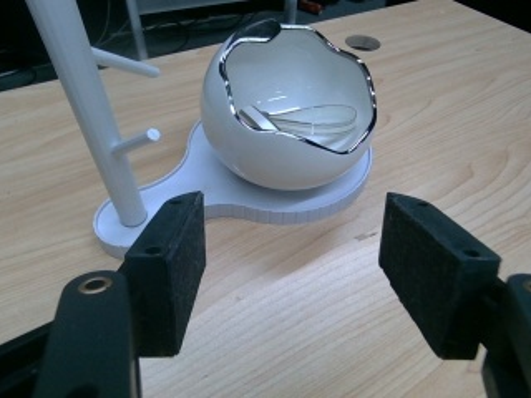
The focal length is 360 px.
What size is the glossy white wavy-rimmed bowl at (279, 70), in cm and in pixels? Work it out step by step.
Physical span ≈ 12.4 cm
Edge pixels: (204, 92), (373, 123)
Apparent span = √((373 - 204)² + (123 - 92)²) = 172 px
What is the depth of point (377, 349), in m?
0.225
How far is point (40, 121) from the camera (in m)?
0.369
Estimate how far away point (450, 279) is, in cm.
7.2
